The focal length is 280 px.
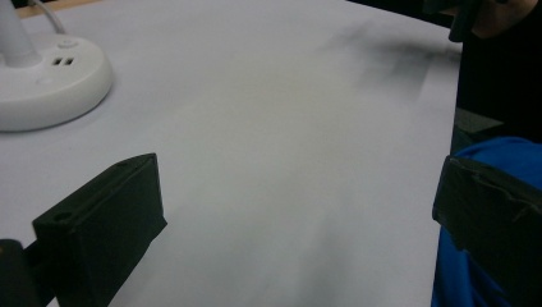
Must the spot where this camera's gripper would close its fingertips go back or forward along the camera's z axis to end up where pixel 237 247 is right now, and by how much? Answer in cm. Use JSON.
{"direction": "forward", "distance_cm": 5.2}

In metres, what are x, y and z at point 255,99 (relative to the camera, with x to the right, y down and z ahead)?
(-0.016, -0.054, 0.277)

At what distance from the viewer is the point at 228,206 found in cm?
18.5

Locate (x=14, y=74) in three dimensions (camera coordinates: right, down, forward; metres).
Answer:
(-0.197, -0.061, 0.212)

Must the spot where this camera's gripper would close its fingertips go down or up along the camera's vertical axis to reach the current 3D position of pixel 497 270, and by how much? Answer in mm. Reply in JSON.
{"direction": "down", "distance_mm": 22}

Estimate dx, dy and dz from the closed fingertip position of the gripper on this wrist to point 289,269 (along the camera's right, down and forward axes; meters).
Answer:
(0.001, 0.059, 0.046)

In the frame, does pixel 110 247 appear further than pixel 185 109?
No

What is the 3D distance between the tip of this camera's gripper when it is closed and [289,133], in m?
0.13

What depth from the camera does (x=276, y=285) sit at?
0.500 ft

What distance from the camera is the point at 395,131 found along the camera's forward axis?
0.26m

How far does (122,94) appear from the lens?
25.9 centimetres

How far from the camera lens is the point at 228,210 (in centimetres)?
18.3

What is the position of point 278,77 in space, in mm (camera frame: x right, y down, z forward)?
(8, -85, 311)

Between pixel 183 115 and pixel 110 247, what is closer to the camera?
pixel 110 247

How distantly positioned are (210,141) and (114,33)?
9.23 inches

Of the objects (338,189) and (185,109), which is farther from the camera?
(185,109)

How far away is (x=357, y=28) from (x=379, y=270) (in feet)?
1.29

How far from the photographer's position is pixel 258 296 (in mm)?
148

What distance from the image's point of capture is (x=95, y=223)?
6.2 centimetres

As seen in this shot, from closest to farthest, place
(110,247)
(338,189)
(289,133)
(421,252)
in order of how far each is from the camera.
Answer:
(110,247), (421,252), (338,189), (289,133)

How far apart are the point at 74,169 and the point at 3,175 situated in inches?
1.64

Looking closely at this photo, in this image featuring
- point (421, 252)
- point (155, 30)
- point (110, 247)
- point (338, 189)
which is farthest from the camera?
point (155, 30)

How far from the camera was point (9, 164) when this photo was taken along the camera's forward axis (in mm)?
190

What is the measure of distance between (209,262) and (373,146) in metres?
0.17

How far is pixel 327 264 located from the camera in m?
0.16

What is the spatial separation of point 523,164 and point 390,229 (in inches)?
7.08

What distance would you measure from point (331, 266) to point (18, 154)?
0.23 meters
